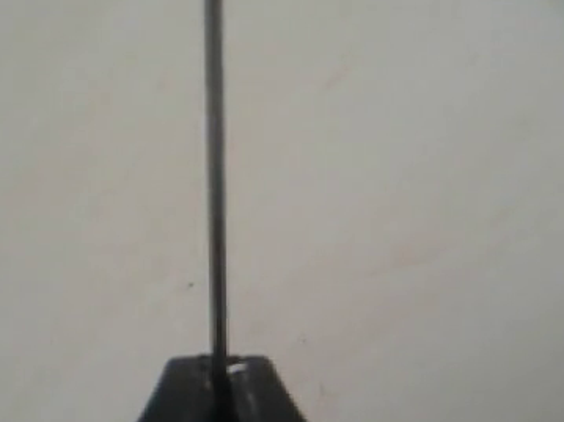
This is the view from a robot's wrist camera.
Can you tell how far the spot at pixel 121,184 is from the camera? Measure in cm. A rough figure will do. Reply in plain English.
The distance between the lens and the spot at pixel 121,184 is 30cm.

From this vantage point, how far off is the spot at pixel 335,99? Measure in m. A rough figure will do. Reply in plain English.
From the lens, the spot at pixel 335,99 is about 0.27m away.

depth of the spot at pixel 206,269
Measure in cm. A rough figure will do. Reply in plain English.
The spot at pixel 206,269 is at a depth of 27cm.

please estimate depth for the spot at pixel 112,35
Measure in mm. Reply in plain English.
From the lens, the spot at pixel 112,35 is about 314mm away.

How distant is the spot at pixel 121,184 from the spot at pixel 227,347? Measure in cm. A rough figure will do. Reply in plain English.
A string stretched from the spot at pixel 227,347 to the spot at pixel 121,184 would measure 8cm.

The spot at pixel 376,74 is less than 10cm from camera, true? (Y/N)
N

